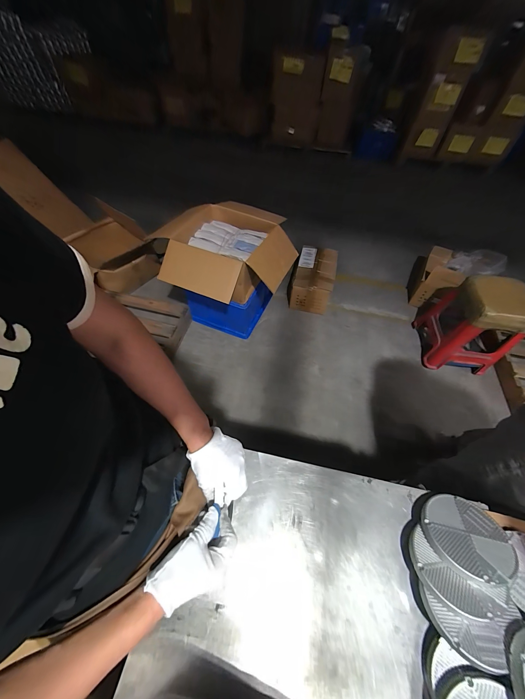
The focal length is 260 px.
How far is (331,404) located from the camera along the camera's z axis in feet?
4.934

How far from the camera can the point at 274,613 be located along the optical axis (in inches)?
17.23

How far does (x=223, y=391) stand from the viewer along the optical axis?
1.508 meters

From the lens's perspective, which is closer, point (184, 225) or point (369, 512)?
point (369, 512)

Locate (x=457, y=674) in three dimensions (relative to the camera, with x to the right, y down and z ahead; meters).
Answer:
(0.290, 0.484, 0.385)

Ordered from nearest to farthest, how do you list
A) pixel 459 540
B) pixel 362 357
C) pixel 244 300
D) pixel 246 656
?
pixel 246 656
pixel 459 540
pixel 244 300
pixel 362 357

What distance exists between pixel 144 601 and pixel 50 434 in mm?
254

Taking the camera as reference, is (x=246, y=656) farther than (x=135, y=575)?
Yes

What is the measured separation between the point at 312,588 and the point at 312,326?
1.457 meters

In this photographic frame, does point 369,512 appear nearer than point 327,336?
Yes

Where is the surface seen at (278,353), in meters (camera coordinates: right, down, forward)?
(0.102, 0.024, 1.656)

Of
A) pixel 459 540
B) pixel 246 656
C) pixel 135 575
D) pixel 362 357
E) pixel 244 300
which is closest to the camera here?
pixel 135 575

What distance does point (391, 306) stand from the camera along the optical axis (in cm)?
189.5

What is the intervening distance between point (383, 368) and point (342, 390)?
1.026 ft

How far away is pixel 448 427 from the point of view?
4.423ft

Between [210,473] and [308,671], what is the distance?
13.42 inches

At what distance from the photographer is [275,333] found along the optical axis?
172.6 cm

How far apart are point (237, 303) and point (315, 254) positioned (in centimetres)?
79.9

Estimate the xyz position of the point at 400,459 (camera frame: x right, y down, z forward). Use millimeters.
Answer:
(693, 555, 1302)

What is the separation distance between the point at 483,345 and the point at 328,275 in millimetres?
1107

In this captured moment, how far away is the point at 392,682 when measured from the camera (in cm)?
40.3

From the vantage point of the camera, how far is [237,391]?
4.949 feet

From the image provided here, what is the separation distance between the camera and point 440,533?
470 millimetres
